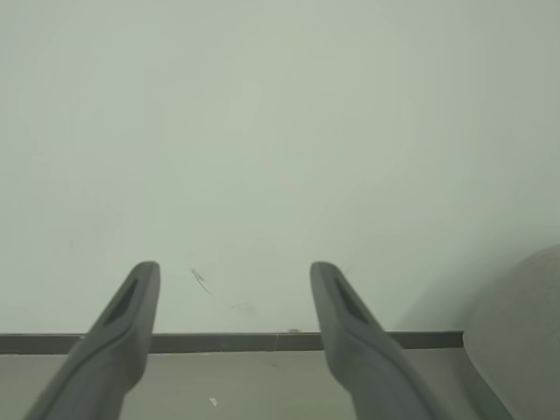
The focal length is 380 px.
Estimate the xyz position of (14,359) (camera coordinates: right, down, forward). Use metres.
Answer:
(-0.445, 0.252, 0.593)

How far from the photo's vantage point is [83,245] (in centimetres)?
54.0

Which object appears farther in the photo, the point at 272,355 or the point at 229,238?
the point at 272,355

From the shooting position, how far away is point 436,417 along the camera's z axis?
0.064 meters

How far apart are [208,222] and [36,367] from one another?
38.5cm

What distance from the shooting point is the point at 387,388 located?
0.071m

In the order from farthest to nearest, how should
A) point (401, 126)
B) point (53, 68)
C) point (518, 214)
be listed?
point (518, 214) → point (401, 126) → point (53, 68)

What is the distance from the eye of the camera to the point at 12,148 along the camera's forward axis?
1.490ft

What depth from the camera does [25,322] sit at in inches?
22.98

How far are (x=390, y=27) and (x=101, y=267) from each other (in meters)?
0.519

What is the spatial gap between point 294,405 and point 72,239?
442mm

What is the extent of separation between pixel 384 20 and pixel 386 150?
170mm

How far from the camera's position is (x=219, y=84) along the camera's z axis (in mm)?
475

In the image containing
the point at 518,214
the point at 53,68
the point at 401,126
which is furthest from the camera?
the point at 518,214

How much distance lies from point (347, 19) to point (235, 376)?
0.572 meters

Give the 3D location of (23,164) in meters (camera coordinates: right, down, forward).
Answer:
(-0.331, -0.060, 0.466)

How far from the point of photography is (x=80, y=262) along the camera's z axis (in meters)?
0.553

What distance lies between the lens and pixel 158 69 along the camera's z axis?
17.74 inches

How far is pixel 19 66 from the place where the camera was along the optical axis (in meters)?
0.414

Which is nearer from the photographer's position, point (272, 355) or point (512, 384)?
point (512, 384)

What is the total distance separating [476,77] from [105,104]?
1.594ft

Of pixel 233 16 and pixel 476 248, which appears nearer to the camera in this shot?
pixel 233 16

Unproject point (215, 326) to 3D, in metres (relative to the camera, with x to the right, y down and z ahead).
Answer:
(-0.114, 0.209, 0.674)
